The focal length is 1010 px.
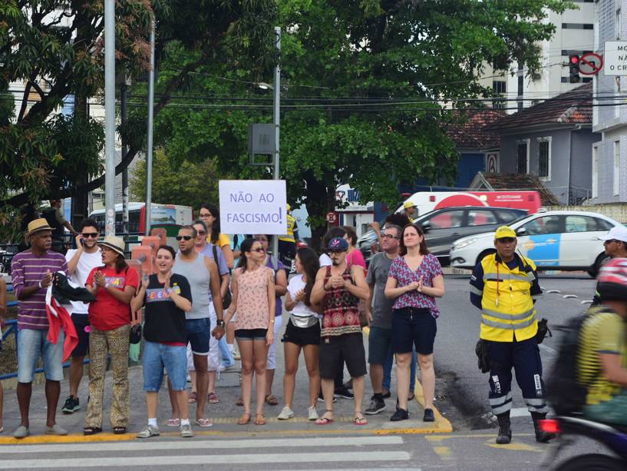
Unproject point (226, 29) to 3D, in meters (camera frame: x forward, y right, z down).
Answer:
(20.83, -1.78, -4.23)

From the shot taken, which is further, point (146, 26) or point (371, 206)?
point (371, 206)

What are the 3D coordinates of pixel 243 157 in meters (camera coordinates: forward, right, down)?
(35.95, -2.48, -2.78)

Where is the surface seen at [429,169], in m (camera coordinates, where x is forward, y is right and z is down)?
(38.29, 4.37, -2.49)

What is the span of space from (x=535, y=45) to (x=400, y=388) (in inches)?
1306

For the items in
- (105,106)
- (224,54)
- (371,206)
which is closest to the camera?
(105,106)

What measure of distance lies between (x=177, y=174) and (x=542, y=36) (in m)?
30.6

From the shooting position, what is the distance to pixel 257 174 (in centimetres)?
3580

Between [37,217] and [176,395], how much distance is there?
819 cm

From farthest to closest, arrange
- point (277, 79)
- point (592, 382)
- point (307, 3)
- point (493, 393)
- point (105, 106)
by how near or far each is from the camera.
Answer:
point (307, 3)
point (277, 79)
point (105, 106)
point (493, 393)
point (592, 382)

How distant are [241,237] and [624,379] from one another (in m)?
15.3

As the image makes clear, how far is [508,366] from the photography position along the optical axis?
8.70 m

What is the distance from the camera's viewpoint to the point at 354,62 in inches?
1477

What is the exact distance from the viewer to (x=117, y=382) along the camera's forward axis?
9.33 metres

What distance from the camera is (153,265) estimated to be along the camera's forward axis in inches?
436

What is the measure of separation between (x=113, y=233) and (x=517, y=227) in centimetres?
1304

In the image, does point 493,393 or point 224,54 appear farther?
point 224,54

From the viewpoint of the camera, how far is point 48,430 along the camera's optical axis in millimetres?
9383

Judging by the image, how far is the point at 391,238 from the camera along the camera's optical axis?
10.2m

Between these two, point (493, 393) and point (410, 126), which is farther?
point (410, 126)

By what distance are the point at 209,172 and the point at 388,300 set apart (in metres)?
56.8

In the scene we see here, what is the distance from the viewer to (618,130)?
39238mm

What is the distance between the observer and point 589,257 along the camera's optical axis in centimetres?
2392
